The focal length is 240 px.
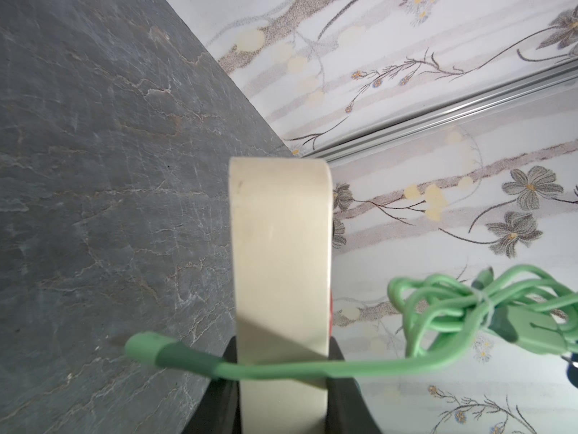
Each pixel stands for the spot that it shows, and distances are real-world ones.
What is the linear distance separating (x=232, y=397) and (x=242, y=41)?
0.42 metres

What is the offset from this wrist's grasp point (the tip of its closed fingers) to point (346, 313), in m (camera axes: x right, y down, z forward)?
(0.153, 0.189, 0.551)

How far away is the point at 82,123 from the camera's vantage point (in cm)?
15.3

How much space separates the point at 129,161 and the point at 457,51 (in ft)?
1.98

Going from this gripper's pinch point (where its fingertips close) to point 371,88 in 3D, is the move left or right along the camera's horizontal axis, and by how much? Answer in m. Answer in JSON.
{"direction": "right", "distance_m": 0.181}

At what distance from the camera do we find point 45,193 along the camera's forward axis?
0.13m

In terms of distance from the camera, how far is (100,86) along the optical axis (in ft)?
0.56

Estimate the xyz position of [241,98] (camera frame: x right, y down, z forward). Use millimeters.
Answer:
(-80, -186, 403)

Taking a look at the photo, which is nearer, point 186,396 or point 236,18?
point 186,396

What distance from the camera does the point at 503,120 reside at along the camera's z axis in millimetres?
593

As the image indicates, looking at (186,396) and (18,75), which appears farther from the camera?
(186,396)

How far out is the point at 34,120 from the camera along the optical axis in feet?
0.42

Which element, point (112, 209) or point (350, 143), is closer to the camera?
point (112, 209)

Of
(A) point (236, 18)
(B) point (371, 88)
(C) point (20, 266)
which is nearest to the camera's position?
(C) point (20, 266)

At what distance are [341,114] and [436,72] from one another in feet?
0.68

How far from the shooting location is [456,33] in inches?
17.30

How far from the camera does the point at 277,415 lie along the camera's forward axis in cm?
6.9

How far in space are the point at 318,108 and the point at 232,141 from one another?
28.4cm

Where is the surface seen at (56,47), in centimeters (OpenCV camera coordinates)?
(-14.5, -9.9, 14.8)

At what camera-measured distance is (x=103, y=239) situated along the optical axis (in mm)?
149

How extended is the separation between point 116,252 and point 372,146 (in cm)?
65.7

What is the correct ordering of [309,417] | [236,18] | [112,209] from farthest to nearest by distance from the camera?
[236,18], [112,209], [309,417]

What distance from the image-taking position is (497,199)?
1.879 ft

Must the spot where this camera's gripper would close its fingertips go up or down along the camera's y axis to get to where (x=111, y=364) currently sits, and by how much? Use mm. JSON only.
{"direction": "down", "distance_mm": 30}

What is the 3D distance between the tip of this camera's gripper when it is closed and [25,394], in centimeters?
11.7

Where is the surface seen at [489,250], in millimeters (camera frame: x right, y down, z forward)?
(461, 71, 564)
